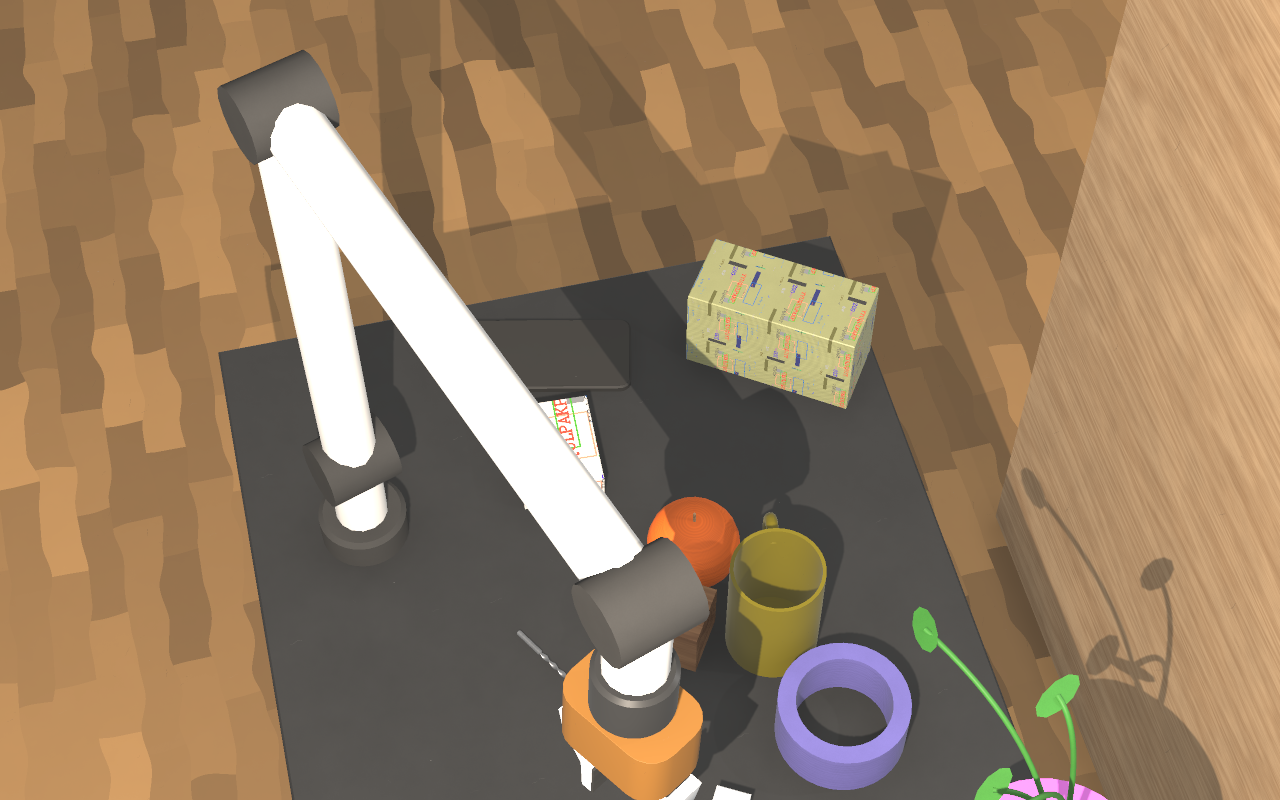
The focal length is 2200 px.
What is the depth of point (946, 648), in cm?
148.0
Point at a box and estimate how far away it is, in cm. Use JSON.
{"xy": [780, 323], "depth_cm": 186.8}
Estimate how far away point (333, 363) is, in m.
1.630
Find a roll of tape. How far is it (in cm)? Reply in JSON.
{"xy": [856, 676], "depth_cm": 175.5}
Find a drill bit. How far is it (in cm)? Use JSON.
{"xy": [540, 652], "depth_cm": 178.7}
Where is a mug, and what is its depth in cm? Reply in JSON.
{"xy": [774, 582], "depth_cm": 179.8}
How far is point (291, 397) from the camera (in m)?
1.936
